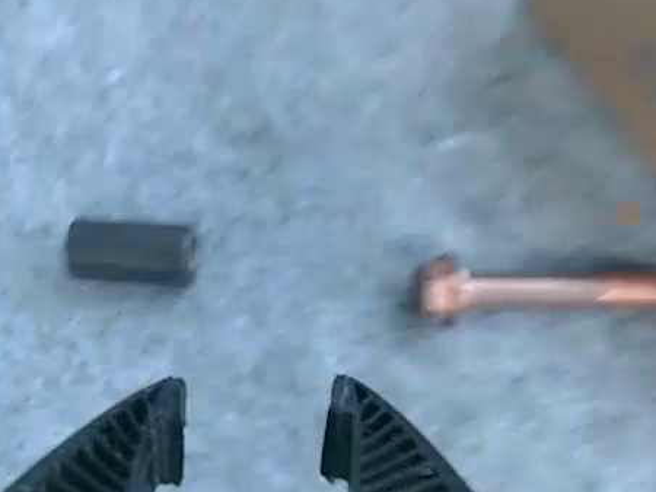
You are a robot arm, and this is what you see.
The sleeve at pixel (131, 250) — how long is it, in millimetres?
About 35 mm

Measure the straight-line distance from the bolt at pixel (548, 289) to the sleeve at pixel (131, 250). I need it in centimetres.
About 11.0 cm

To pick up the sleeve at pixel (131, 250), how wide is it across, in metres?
About 0.017 m

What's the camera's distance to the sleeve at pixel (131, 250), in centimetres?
About 17.5 cm

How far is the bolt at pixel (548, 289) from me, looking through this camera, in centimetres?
About 17.2 cm

